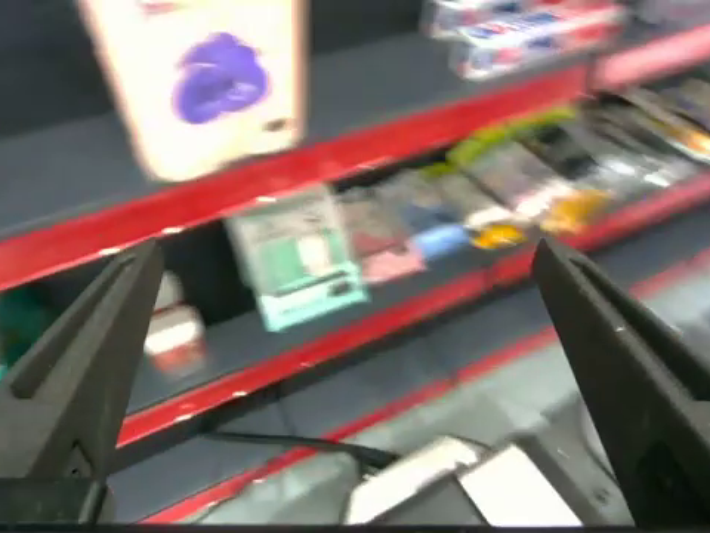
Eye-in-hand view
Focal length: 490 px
How far is it from the spot at <262, 400> over to the spot at <33, 255>?
Options: 76.3 centimeters | 121.2 centimeters | 48.1 centimeters | 192.5 centimeters
76.3 centimeters
What's the camera depth reading for the spot at <262, 400>?
Options: 328.7 centimeters | 188.9 centimeters | 108.5 centimeters
108.5 centimeters
Estimate the distance between the camera and the spot at <592, 58>.
Options: 32.6 centimeters | 17.3 centimeters | 61.5 centimeters
61.5 centimeters
How far away does the spot at <447, 317> sit from the point where this was shot?
Options: 77.0 centimeters | 45.9 centimeters | 129.3 centimeters | 27.3 centimeters
129.3 centimeters
